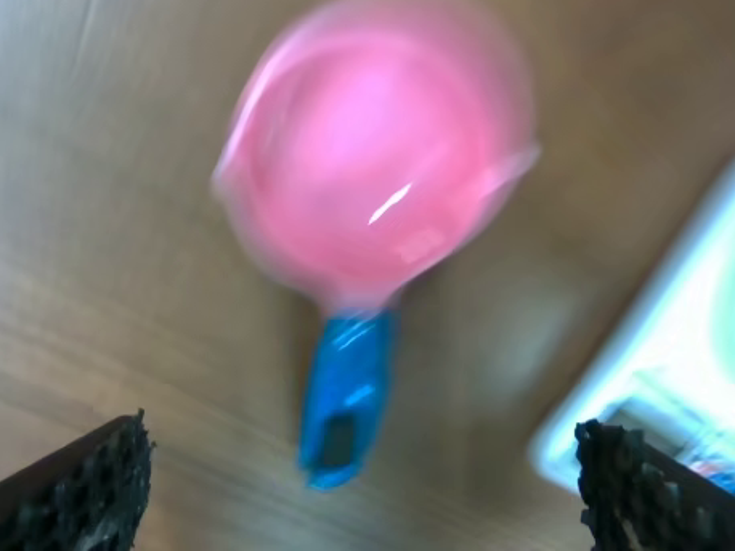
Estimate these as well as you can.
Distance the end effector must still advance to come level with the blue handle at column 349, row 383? 0.063 m.
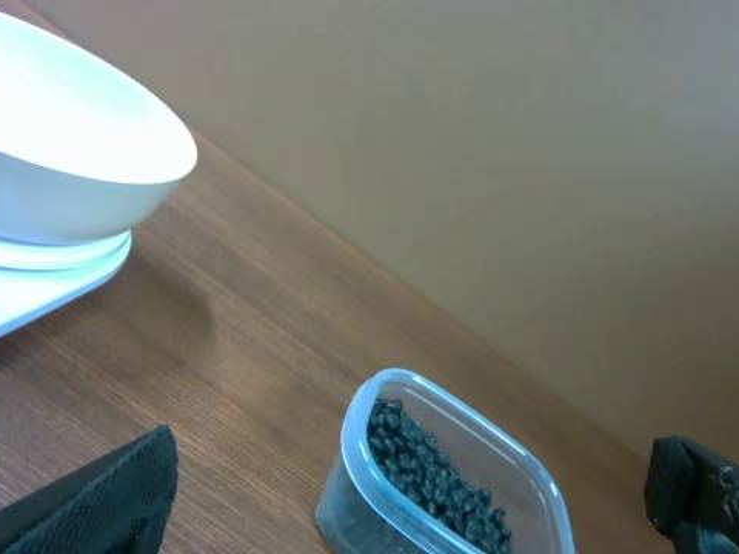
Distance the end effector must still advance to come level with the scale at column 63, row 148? 0.271 m.
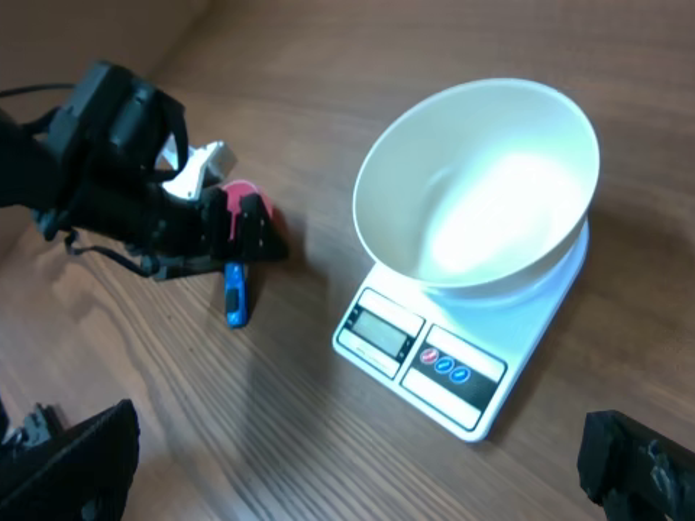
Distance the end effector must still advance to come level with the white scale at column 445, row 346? 0.225 m.
